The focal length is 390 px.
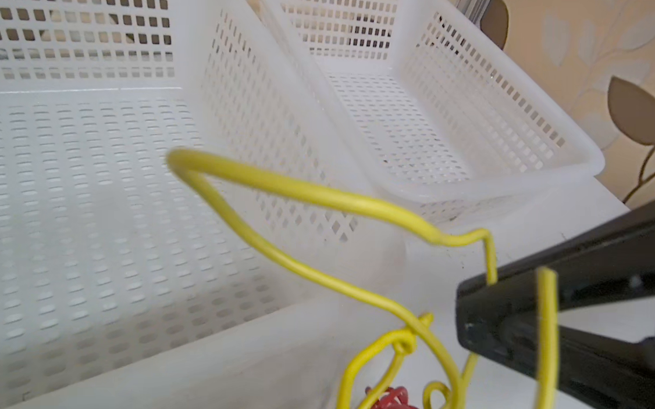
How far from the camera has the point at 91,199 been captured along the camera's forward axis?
1.000ft

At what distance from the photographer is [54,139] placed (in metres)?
0.34

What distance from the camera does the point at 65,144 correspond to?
0.33 m

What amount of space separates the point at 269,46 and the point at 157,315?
0.662 feet

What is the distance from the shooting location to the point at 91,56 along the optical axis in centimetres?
37.1

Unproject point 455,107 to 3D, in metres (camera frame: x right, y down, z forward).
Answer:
(0.161, -0.112, 0.489)

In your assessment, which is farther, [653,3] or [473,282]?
[653,3]

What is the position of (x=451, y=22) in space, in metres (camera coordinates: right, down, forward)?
(0.158, -0.212, 0.500)

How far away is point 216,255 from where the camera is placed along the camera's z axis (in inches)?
11.77

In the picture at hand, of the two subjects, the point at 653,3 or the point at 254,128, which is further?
the point at 653,3

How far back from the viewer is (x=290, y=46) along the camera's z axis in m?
0.33

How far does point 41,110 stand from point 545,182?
0.42 meters

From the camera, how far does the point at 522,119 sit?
1.360 ft

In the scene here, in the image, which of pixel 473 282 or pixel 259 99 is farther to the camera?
pixel 259 99

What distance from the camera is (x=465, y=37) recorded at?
0.48m

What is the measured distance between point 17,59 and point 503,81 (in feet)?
1.50

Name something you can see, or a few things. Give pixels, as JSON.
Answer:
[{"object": "yellow cable", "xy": [547, 354]}]

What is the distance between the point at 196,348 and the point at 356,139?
16.4 cm
